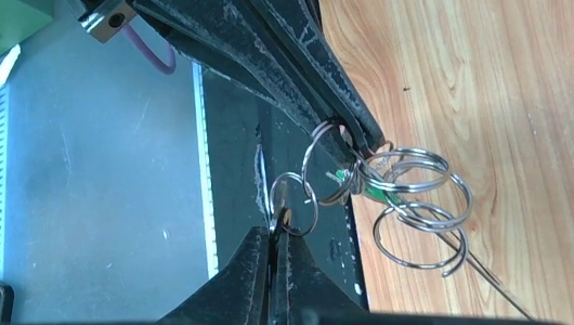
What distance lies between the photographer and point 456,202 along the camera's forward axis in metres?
0.284

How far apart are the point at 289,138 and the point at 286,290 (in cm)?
26.9

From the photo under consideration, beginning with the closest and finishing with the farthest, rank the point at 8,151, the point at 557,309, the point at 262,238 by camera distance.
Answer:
1. the point at 262,238
2. the point at 557,309
3. the point at 8,151

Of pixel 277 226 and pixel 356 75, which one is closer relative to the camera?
pixel 277 226

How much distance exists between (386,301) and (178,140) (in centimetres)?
23.4

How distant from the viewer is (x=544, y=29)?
0.277m

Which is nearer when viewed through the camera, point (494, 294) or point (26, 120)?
point (494, 294)

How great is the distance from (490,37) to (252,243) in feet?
0.778

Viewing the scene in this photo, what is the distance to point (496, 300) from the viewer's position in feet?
0.860

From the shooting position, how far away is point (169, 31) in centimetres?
15.7

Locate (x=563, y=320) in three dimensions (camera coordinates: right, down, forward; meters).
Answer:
(0.146, 0.083, 0.243)

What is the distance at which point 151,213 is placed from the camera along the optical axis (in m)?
0.425

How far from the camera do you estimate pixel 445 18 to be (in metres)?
0.311

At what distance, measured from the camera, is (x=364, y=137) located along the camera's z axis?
124mm

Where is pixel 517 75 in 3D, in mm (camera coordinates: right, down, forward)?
(136, -51, 280)

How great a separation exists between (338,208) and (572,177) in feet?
0.461

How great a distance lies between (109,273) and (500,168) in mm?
357

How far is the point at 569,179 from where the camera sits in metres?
0.255

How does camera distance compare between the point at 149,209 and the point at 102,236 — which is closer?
the point at 149,209

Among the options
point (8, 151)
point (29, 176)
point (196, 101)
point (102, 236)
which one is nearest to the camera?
point (196, 101)

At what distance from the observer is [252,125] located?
0.377 m

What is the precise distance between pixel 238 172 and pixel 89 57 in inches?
10.78

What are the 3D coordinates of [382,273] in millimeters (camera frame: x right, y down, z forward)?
(62, 72, 300)
